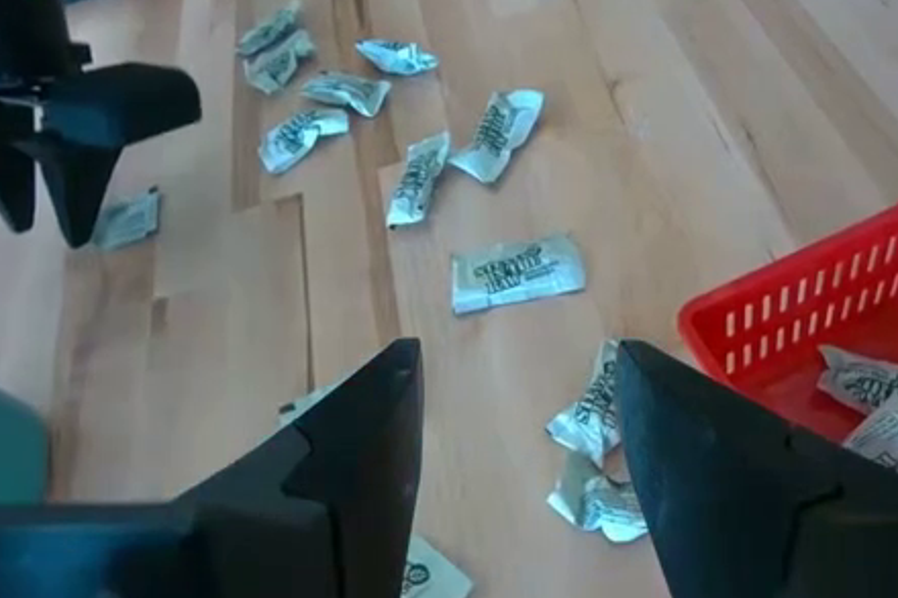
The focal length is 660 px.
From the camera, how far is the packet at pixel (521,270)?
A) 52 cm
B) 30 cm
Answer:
B
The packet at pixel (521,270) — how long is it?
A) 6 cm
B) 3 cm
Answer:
A
